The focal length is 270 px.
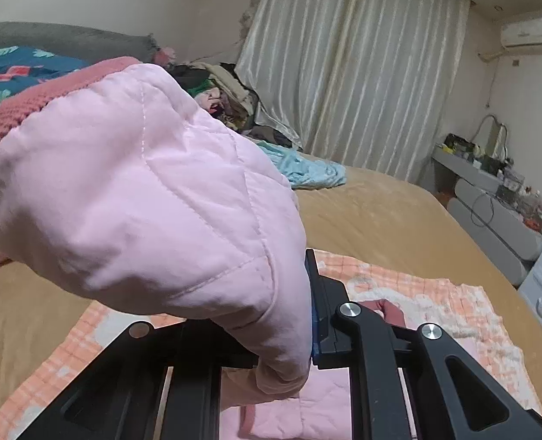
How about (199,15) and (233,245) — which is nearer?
(233,245)

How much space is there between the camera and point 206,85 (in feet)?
5.987

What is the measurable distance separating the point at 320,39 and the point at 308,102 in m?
0.665

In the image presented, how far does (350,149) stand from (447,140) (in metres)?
1.168

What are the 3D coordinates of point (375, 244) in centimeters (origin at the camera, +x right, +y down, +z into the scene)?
(33.6, 8.3, 81.3)

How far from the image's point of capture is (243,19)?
7.018 ft

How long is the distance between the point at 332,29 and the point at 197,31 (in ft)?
4.764

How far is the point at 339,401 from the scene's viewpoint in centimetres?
29.7

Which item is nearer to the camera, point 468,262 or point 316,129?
point 468,262

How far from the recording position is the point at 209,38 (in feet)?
7.528

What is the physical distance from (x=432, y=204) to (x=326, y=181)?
2.349ft

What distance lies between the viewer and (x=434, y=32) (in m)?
1.833

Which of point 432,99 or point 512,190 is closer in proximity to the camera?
point 512,190

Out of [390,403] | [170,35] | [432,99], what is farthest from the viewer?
[432,99]

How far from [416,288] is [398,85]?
2.369 meters

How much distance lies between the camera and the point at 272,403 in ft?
0.955

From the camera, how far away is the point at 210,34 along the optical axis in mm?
2276

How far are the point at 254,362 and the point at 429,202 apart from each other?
1581 millimetres

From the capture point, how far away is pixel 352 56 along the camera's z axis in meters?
2.136

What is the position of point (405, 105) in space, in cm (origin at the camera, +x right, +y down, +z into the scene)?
(137.7, -114.5, 227.5)

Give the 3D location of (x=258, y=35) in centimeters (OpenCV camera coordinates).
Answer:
(-14.0, -177.7, 212.5)

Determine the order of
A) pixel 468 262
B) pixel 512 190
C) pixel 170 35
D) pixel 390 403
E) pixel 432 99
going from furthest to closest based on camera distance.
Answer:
pixel 432 99 > pixel 170 35 > pixel 512 190 > pixel 468 262 > pixel 390 403

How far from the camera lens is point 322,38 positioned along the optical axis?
2.085 meters
